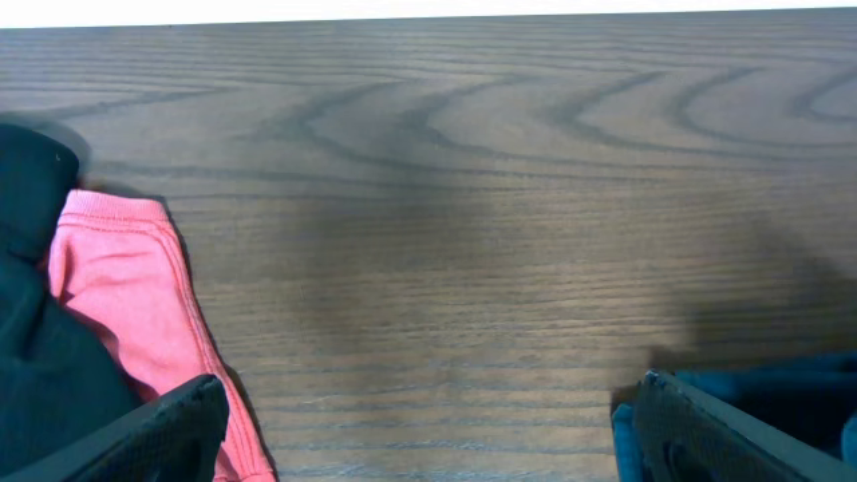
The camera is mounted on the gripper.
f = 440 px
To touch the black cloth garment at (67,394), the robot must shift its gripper 7.3 inches left, 3.7 inches down and 3.6 inches forward.
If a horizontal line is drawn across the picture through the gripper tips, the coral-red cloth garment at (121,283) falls above it.
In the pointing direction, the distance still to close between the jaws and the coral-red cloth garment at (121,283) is 5.6 inches.
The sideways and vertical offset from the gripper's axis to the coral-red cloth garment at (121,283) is 7.0 inches left and 2.3 inches down.
